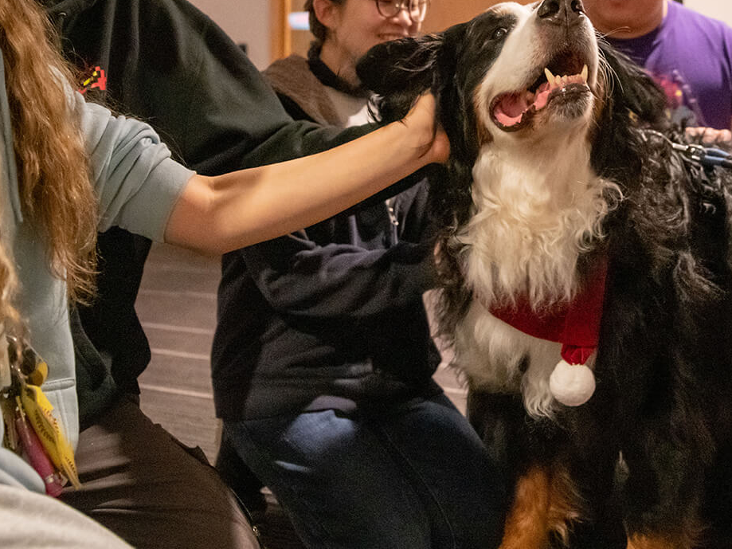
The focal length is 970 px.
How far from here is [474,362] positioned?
66.8 inches

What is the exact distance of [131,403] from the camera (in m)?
1.67

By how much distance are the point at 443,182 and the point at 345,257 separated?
274mm

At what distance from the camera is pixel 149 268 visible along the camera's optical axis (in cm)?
536

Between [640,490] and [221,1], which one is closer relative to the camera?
[640,490]

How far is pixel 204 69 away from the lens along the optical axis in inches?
65.4

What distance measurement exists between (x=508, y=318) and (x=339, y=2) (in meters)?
0.88

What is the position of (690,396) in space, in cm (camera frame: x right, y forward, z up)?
(54, 157, -20)

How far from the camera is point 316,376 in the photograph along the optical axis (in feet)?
6.24

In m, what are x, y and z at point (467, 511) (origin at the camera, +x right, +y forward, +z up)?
(0.19, 1.87, -0.45)

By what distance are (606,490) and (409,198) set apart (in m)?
0.73

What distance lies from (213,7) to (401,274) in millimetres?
4183

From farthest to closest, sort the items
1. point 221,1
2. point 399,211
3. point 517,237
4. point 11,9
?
1. point 221,1
2. point 399,211
3. point 517,237
4. point 11,9

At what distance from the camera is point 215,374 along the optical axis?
1.99 m

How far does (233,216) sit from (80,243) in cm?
20

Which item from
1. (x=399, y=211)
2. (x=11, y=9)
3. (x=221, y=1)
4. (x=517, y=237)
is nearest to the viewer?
(x=11, y=9)

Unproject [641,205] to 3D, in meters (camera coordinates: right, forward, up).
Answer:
(0.44, 1.52, 0.11)

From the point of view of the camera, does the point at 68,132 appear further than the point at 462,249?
No

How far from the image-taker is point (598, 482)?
1.90 metres

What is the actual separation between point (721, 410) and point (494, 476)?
498mm

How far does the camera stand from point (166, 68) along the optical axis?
5.47 feet

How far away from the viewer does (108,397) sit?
5.20ft
